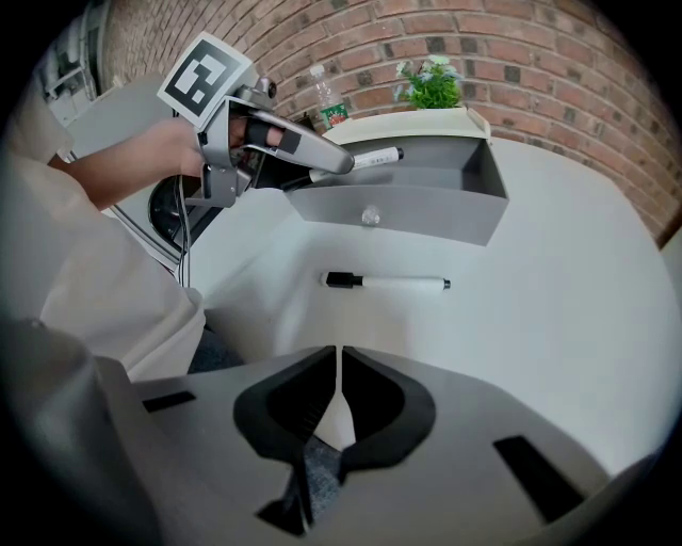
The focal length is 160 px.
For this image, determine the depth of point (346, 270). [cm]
16.4
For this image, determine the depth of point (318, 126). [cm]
41.4
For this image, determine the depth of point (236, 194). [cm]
14.3
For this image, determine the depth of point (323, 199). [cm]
17.8
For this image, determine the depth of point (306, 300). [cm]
16.2
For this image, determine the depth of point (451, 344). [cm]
9.9
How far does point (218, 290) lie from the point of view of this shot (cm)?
22.7
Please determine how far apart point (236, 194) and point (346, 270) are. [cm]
14.4
